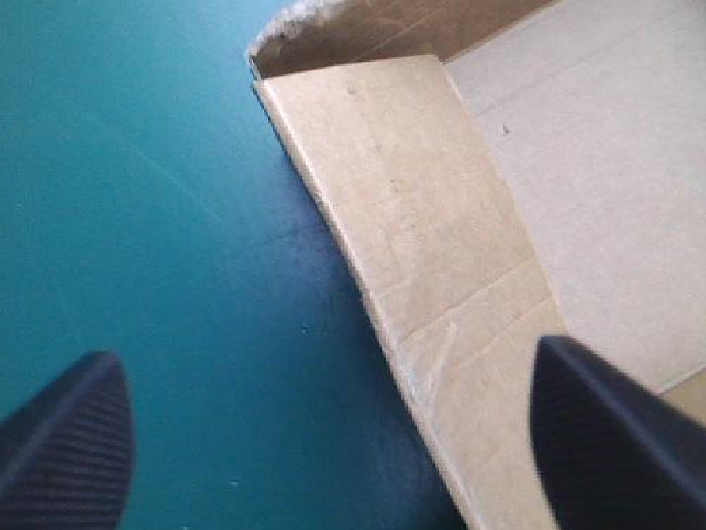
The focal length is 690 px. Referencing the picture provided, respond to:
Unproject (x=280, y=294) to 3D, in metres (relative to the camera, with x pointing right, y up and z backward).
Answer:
(-0.034, -0.014, -0.319)

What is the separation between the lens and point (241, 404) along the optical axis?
0.320 meters

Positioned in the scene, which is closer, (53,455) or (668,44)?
(53,455)

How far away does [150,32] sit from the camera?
31.9 centimetres

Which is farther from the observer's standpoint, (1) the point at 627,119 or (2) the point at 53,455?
(1) the point at 627,119

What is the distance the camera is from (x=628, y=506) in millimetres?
91

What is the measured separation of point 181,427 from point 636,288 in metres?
0.211

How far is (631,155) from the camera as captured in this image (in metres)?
0.309

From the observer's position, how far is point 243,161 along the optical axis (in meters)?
0.319

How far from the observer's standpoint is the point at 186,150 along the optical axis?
32.0cm

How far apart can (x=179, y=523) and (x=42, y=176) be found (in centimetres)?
17.3

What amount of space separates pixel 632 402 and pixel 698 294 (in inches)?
9.44

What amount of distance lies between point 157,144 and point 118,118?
23 millimetres

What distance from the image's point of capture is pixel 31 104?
32.2 centimetres

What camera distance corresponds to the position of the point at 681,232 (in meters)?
0.309

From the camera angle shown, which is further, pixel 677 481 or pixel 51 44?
pixel 51 44

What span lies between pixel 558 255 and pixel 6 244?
255 mm

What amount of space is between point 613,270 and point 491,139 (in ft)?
0.254

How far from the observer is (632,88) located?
12.19 inches

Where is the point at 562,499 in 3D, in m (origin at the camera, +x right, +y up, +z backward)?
(0.032, -0.036, -0.111)

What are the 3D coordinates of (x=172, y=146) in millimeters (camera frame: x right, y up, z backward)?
(-85, 56, -320)
